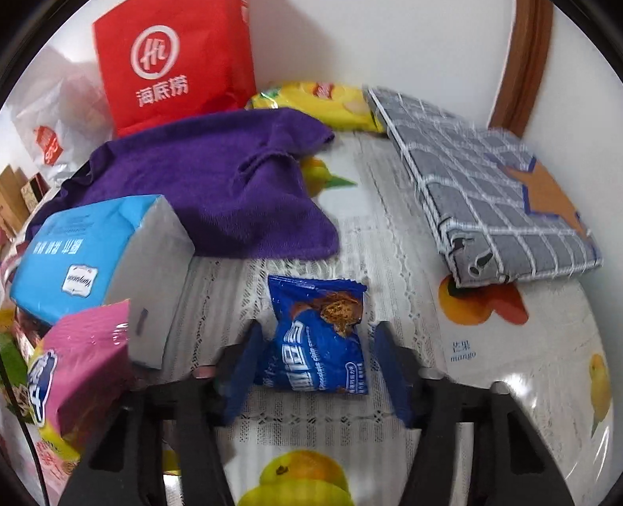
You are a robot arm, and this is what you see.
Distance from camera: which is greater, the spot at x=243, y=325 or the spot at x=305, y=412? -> In this photo, of the spot at x=243, y=325 and the spot at x=305, y=412, the more distant one is the spot at x=243, y=325.
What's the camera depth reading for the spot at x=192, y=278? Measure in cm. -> The depth at the spot at x=192, y=278 is 14.4 cm.
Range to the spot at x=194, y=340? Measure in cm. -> The image puts the spot at x=194, y=340 at a depth of 11.8 cm.
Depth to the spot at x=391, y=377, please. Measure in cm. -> The distance between the lens and the spot at x=391, y=377 is 8.2 cm.
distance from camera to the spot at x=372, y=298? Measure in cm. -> In this image, the depth of the spot at x=372, y=298 is roughly 13.3 cm.
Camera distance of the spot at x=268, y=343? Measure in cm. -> The range from the camera to the spot at x=268, y=343 is 11.4 cm.
